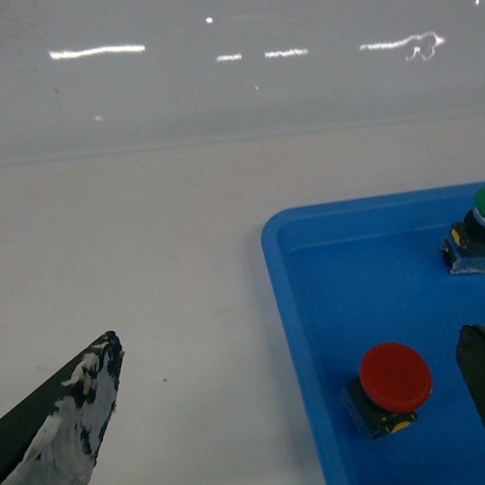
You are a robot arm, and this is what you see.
camera image wise should i go up or down to be aiming at the red button located at (394, 373)
Answer:
down
How much approach distance remains between the fingertips and the red button located at (394, 373) (inches)? No need to be exact. Just the number.
Answer:
3
left or right for the red button located at (394, 373)
Answer:
right
